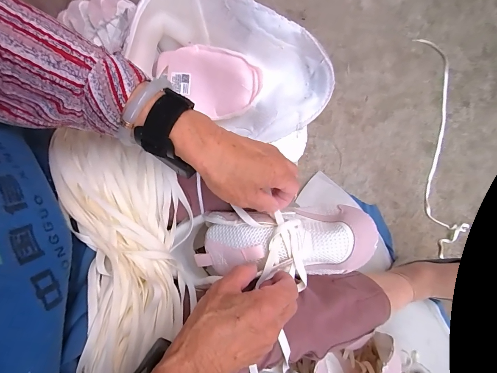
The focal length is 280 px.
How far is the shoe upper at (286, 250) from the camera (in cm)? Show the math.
Edge pixels: (194, 255), (376, 243)
Actual span ≈ 21.0 cm
Span in pixels = √((376 - 194)² + (255 - 243)²) = 182 px
Depth = focal length · actual span / span in pixels = 280 · 21.0 / 182 = 32.3 cm
